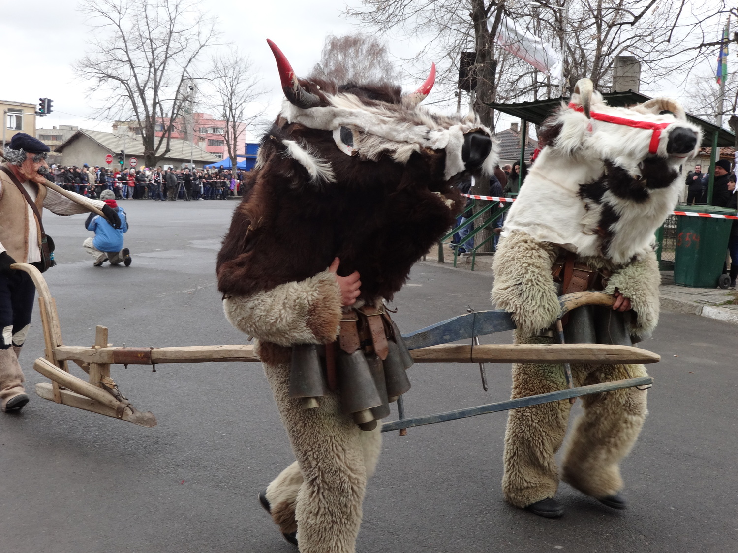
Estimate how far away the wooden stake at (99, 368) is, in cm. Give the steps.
Opposite edges: (99, 325), (99, 386)
Physical size ≈ 33.8 cm
Apparent size = 386 − 325 = 61 px
Focal length ≈ 660 px
Depth = focal length × physical size ÷ apparent size = 660 × 33.8 ÷ 61 = 365.7 cm
